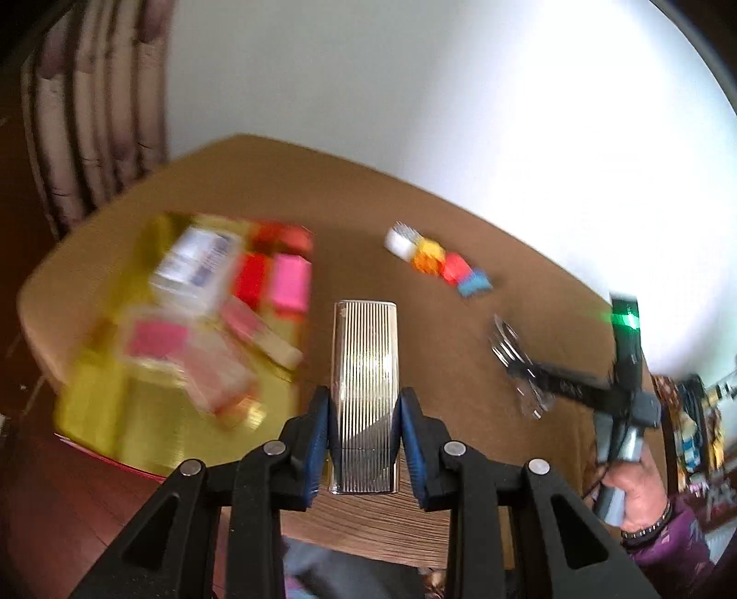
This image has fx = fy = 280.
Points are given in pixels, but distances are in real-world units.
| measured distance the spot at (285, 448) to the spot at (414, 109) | 22.7 in. |
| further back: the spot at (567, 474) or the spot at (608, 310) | The spot at (608, 310). |
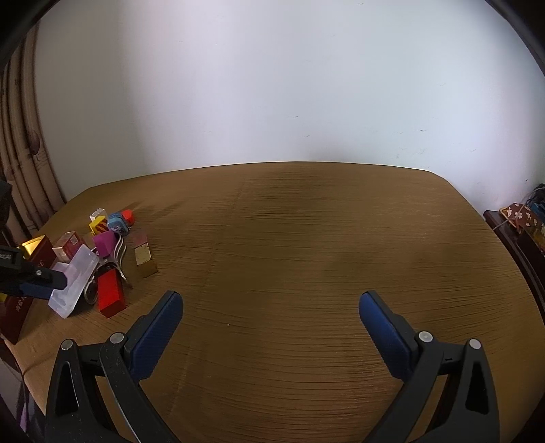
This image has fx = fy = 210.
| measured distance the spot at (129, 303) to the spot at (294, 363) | 6.9 in. |
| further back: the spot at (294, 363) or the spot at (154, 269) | The spot at (154, 269). |
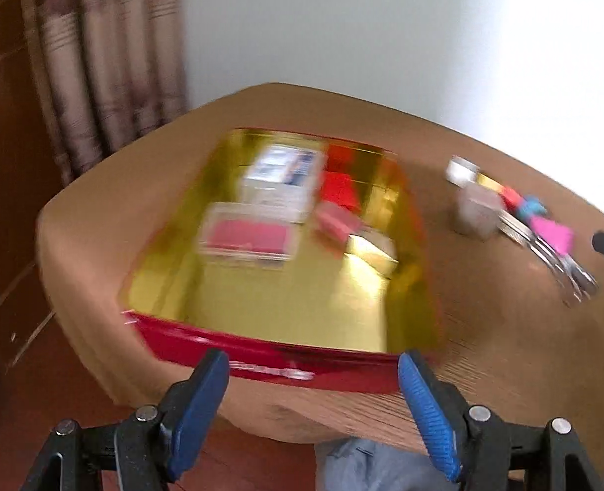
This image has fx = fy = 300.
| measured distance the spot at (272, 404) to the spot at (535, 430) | 6.9 in. |
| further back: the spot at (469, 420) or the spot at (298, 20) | The spot at (298, 20). |
